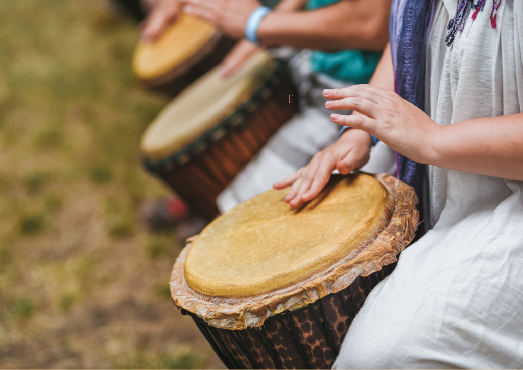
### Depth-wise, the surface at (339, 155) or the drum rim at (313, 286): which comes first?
the drum rim at (313, 286)

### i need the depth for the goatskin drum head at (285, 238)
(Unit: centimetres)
88.6 centimetres

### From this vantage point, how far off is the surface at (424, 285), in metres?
0.795 metres

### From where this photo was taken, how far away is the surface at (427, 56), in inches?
36.5 inches

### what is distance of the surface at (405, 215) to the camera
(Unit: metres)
0.865 metres

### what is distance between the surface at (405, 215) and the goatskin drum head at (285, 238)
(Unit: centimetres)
17.4 centimetres

